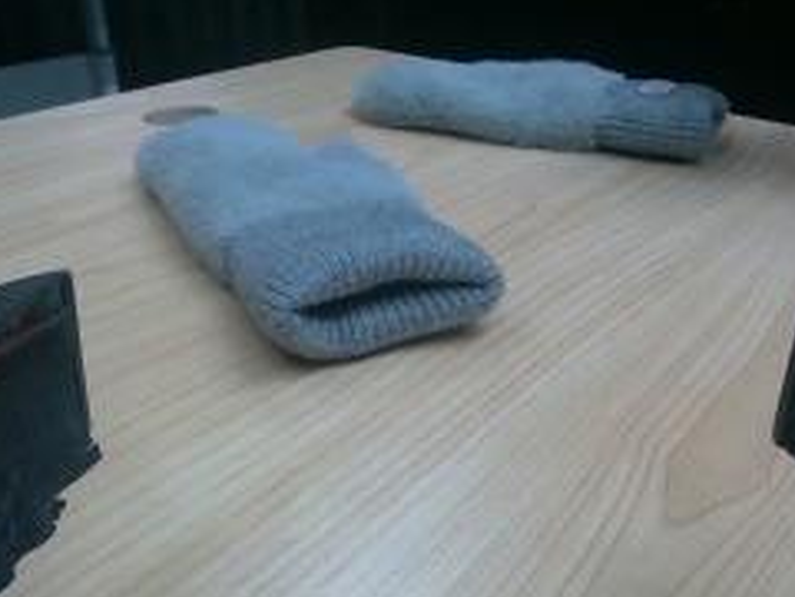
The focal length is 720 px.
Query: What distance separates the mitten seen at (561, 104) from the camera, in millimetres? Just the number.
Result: 408
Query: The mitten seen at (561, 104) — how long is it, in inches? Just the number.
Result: 8.3
